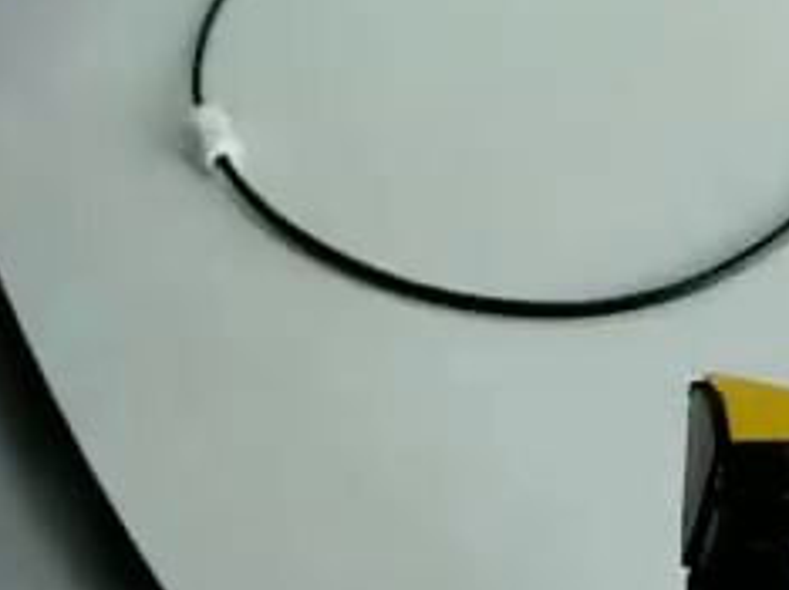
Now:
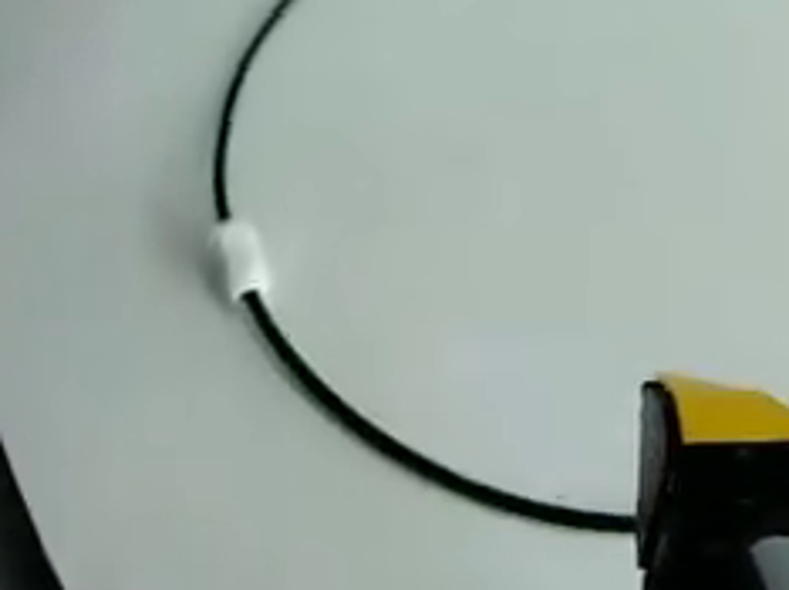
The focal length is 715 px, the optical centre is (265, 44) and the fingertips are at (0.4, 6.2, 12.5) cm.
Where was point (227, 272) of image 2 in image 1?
[202, 146]
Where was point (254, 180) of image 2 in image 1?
[229, 88]
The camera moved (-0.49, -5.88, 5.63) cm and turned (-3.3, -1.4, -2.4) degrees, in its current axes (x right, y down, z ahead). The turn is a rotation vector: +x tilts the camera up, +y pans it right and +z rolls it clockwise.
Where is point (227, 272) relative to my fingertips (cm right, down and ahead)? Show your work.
In image 1: (202, 146)
Lens distortion: small
Corrected for the turn = (202, 146) rotated by (3.3, 1.4, 2.4) degrees = (217, 102)
Shift in y = 102 - 272 = -170 px
Pixels from centre = 102 - 44 = 58 px
Depth = (focal length * move down - pixels from centre * move ahead) / shift = (715 * (-5.88) - 58 * 5.63) / (-170) = (-4204.2 - 326.54) / (-170) = -4530.74 / (-170) = 26.7 cm
Right of the camera ≈ -1.5 cm
Down from the camera ≈ 8.8 cm
From the fingertips = (right, down, depth) - fingertips = (-1.5, 8.8, 26.7) - (0.4, 6.2, 12.5) = (-1.9, 2.6, 14.2) cm
Between the fingers? no
